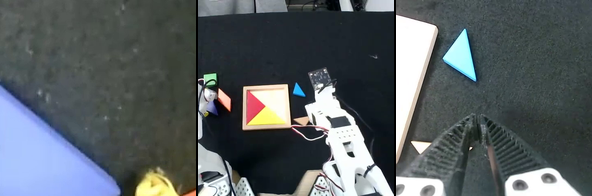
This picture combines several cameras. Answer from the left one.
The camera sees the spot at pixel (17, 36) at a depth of 98mm.
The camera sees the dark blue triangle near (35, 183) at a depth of 105mm.
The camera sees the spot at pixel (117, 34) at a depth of 104mm.
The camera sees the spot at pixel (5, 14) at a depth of 96mm.
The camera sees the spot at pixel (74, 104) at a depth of 108mm.
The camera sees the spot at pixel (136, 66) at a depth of 109mm.
